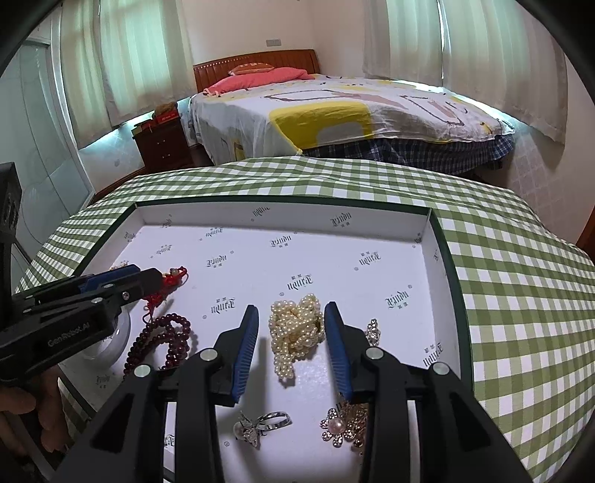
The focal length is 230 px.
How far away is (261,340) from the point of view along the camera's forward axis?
0.456 feet

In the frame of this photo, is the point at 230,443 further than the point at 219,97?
No

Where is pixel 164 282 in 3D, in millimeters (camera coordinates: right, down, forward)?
(-104, 23, 169)

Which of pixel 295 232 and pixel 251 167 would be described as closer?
pixel 295 232

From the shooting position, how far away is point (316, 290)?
0.529 feet

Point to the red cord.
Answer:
(167,285)

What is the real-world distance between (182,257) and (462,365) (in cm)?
23.4

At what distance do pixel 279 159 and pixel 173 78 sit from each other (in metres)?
2.15

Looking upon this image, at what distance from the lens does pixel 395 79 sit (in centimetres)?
119.9

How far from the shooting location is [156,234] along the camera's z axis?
0.24 meters

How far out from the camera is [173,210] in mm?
232

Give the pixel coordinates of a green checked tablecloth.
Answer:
[520,297]

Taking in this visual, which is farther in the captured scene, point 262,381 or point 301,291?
point 301,291

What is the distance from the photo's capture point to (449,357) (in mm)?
96

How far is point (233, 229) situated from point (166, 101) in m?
2.27

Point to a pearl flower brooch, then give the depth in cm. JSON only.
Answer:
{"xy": [340, 427], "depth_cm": 9.0}

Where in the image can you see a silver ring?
[264,423]

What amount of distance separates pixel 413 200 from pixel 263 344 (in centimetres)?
20.2

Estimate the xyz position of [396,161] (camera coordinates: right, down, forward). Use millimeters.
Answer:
(259, -229, 474)

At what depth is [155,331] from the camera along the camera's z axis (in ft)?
0.47

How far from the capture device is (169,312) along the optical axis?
0.526 ft
